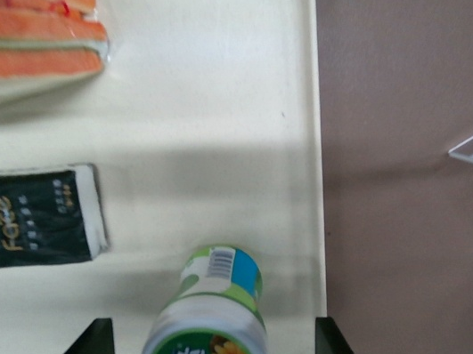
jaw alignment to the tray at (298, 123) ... right: 4 centimetres and up: 9 centimetres
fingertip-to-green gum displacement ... left: 0 centimetres, down: 0 centimetres and back: 2 centimetres
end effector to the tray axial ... 5 centimetres
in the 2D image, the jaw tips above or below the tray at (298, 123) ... below
